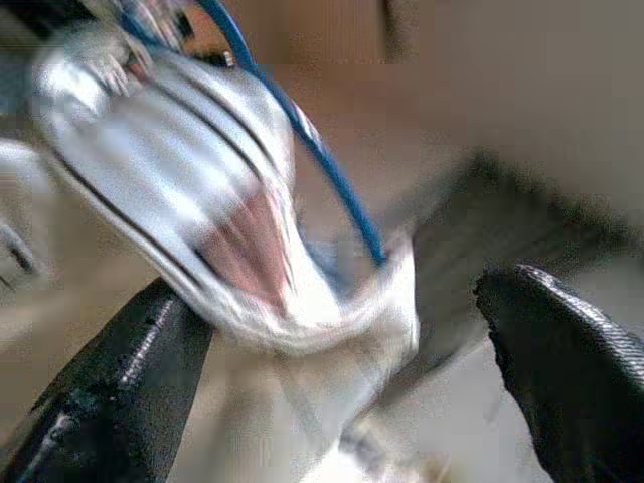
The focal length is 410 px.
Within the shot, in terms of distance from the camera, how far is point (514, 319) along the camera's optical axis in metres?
0.086

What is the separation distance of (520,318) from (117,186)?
3.38 inches

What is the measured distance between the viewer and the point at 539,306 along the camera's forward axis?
0.078 meters

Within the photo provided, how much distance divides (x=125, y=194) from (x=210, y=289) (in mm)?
25

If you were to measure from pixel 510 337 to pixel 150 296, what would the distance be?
0.243ft

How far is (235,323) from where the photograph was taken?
0.082 m

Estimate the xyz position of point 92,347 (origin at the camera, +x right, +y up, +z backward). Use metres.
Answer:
(-0.036, -0.017, -0.064)

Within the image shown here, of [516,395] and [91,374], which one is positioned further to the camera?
[516,395]

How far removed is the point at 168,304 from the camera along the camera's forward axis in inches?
2.82

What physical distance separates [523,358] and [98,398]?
78 millimetres

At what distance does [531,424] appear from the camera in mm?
81

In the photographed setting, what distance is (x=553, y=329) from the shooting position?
0.074m

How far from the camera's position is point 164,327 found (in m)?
0.069

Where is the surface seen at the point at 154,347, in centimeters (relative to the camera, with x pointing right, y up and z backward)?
(-2.7, -1.8, -6.6)

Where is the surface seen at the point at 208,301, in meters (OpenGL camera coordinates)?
(-0.021, -0.012, -0.077)

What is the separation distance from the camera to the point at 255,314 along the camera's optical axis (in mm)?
85

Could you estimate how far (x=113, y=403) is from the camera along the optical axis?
5.8cm

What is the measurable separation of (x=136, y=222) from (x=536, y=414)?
0.085 m

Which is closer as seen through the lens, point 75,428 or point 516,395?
point 75,428
